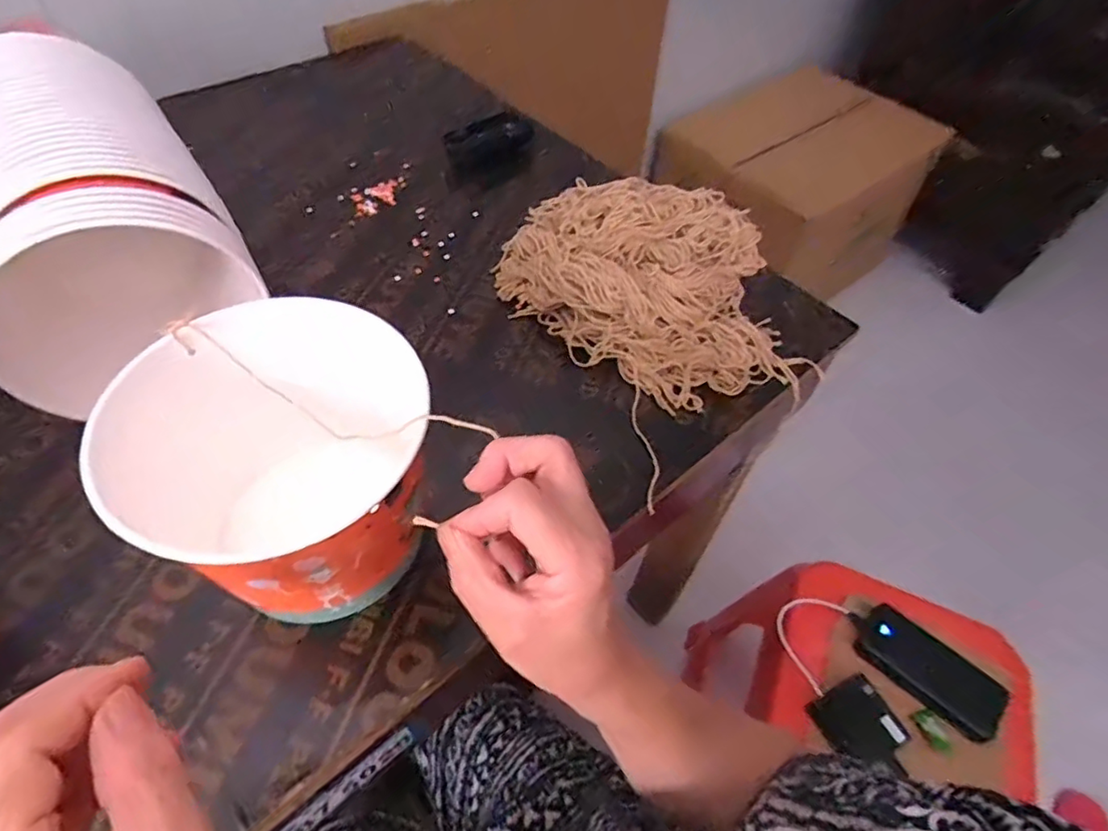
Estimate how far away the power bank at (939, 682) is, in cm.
69.0
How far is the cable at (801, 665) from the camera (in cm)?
71.3
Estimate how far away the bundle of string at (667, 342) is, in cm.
52.9
